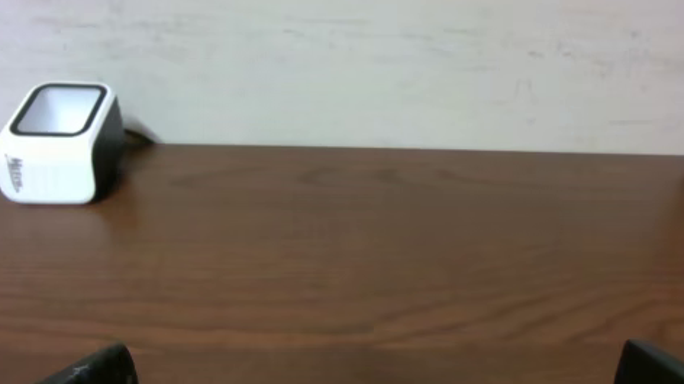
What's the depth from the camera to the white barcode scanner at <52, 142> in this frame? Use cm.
43
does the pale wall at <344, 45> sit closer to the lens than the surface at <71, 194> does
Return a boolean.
false
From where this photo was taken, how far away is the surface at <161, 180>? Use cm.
50
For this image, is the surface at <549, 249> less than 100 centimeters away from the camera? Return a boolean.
true
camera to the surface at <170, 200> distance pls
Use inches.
18
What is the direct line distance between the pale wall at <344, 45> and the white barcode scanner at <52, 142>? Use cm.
30
